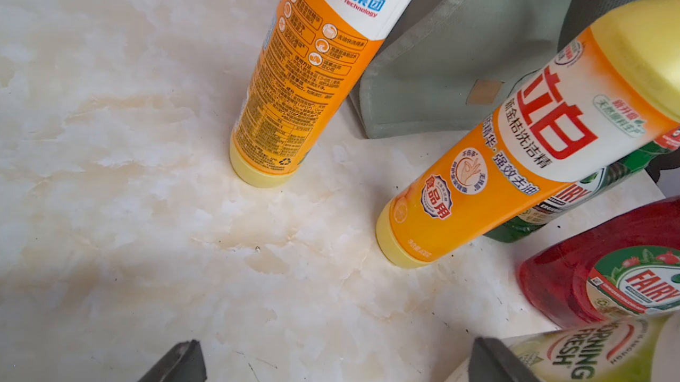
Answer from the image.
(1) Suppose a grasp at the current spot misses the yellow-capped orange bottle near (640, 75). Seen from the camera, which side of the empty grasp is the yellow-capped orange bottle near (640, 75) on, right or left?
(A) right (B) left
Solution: A
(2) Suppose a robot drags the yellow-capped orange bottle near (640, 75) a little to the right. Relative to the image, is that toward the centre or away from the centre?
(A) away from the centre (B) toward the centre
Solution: A
